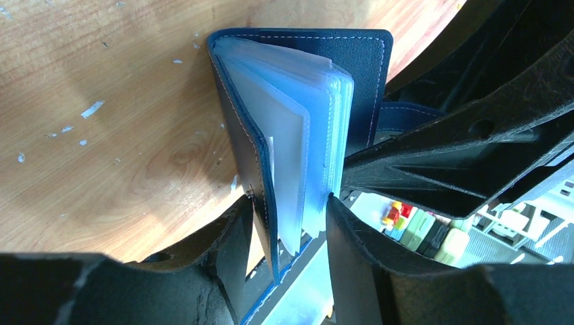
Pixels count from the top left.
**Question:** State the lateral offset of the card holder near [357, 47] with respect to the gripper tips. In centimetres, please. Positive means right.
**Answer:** 3.0

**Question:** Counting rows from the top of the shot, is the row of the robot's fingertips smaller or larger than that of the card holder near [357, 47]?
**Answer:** larger

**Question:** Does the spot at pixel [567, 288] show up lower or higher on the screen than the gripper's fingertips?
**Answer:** lower

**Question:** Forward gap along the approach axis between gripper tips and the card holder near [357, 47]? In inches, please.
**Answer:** 1.6

